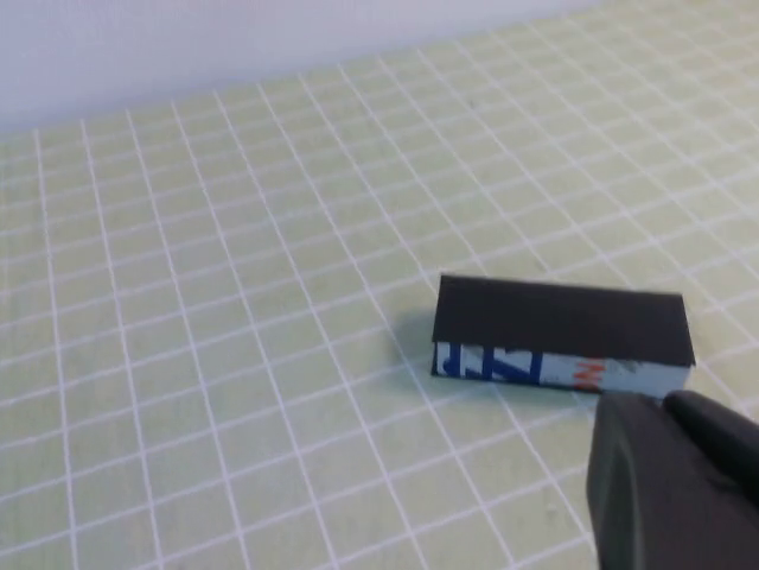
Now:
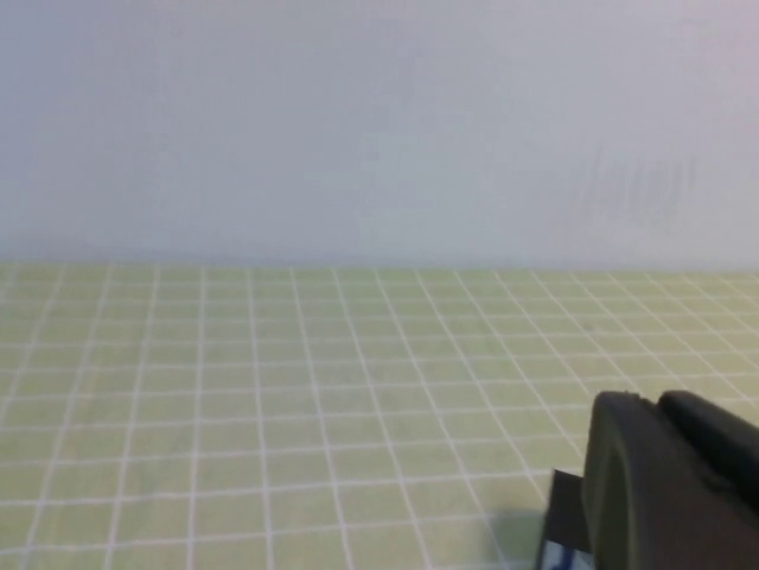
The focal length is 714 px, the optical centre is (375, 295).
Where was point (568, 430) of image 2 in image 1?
[456, 222]
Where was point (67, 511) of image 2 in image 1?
[21, 409]
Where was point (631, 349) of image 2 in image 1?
[513, 120]
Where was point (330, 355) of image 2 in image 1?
[228, 196]
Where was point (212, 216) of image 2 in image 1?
[70, 68]
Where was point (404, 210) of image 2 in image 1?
[270, 14]
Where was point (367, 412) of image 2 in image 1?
[272, 249]
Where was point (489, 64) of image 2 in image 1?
out of view
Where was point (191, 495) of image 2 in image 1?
[128, 368]
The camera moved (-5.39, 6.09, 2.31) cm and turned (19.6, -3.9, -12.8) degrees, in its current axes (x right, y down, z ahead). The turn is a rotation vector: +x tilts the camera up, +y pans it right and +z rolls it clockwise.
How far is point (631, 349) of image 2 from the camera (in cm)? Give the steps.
Match in image 1: (513, 120)
Lens distortion: small
Without the rotation = (513, 120) rotated by (-19.6, 3.9, 12.8) degrees = (570, 405)
Shift in x = 570 − 631 = -61 px
Pixels from centre = 570 − 375 = 195 px
Depth = (focal length × move right − pixels from centre × move ahead) / shift = (714 × (-5.39) − 195 × 2.31) / (-61) = (-3848.46 − 450.45) / (-61) = -4298.91 / (-61) = 70.5 cm
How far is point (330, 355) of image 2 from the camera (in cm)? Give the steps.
Match in image 1: (228, 196)
Lens distortion: small
Without the rotation = (228, 196) rotated by (-19.6, 3.9, 12.8) degrees = (276, 416)
Shift in y = 416 − 355 = 61 px
Pixels from centre = 416 − 295 = 121 px
Depth = (focal length × move down − pixels from centre × move ahead) / shift = (714 × 6.09 − 121 × 2.31) / 61 = (4348.26 − 279.51) / 61 = 4068.75 / 61 = 66.7 cm
